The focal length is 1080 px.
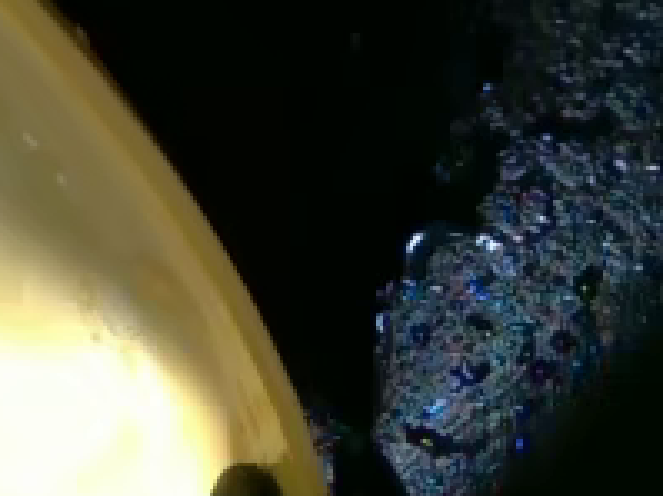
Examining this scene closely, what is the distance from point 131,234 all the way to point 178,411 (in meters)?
0.018

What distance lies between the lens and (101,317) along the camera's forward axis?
0.091m

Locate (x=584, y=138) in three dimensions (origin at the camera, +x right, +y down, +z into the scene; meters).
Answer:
(0.020, -0.009, 0.086)

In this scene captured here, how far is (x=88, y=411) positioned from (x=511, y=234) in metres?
0.040

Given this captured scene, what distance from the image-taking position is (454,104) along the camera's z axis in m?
0.084

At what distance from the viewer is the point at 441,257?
3.64 inches

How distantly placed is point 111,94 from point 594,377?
5.0 centimetres

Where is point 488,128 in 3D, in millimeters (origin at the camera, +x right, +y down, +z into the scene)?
(12, -10, 85)

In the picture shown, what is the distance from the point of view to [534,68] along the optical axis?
8.2cm

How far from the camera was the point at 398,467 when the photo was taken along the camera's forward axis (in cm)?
10.5

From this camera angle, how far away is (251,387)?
9.3 cm

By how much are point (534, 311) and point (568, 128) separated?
0.018 meters

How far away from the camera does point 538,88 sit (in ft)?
0.273

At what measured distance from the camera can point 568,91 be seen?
0.083 m

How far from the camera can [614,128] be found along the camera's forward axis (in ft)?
0.279

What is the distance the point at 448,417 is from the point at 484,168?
27 mm

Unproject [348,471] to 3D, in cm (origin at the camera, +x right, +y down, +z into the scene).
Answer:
(0.1, 2.1, 10.4)
